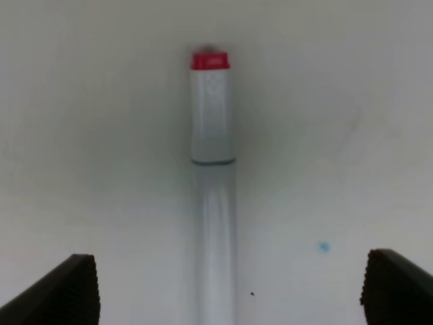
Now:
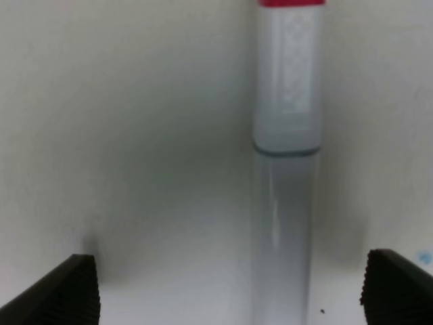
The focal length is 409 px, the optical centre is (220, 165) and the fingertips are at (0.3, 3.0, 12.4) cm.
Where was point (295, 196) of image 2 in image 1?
[221, 194]
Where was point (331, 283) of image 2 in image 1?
[256, 267]
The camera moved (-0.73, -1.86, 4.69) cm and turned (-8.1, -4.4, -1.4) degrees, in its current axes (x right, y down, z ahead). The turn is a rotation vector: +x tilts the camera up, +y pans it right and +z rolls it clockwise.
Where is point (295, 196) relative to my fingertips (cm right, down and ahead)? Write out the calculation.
Match in image 1: (221, 194)
Lens distortion: small
With the camera's turn undone = (221, 194) rotated by (8.1, 4.4, 1.4) degrees = (253, 136)
Parallax in y = 136 - 196 = -60 px
Pixels from centre = 136 - 165 = -29 px
Depth = (focal length × move down - pixels from centre × move ahead) / parallax = (409 × (-1.86) - (-29) × 4.69) / (-60) = (-760.74 - (-136.01)) / (-60) = -624.73 / (-60) = 10.4 cm
Right of the camera = (x - centre x) × depth / focal length = (295 - 220) × 10.4 / 409 = 1.9 cm
Down from the camera = (y - centre y) × depth / focal length = (196 - 165) × 10.4 / 409 = 0.8 cm
Offset = (right, down, depth) - fingertips = (1.9, 0.8, 10.4) - (0.3, 3.0, 12.4) = (1.6, -2.2, -2.0) cm
If I closed now, would that point be between the fingertips? no
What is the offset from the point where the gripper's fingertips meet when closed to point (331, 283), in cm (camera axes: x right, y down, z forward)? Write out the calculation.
Match in image 1: (256, 267)
Lens distortion: small
With the camera's turn undone = (256, 267) rotated by (8.1, 4.4, 1.4) degrees = (285, 209)
Parallax in y = 209 - 283 = -74 px
Pixels from centre = 209 - 165 = 44 px
Depth = (focal length × move down - pixels from centre × move ahead) / parallax = (409 × (-1.86) - 44 × 4.69) / (-74) = (-760.74 - 206.36) / (-74) = -967.1 / (-74) = 13.1 cm
Right of the camera = (x - centre x) × depth / focal length = (331 - 220) × 13.1 / 409 = 3.6 cm
Down from the camera = (y - centre y) × depth / focal length = (283 - 165) × 13.1 / 409 = 3.8 cm
Offset = (right, down, depth) - fingertips = (3.6, 3.8, 13.1) - (0.3, 3.0, 12.4) = (3.3, 0.8, 0.7) cm
If I closed now, would that point be between the fingertips? maybe
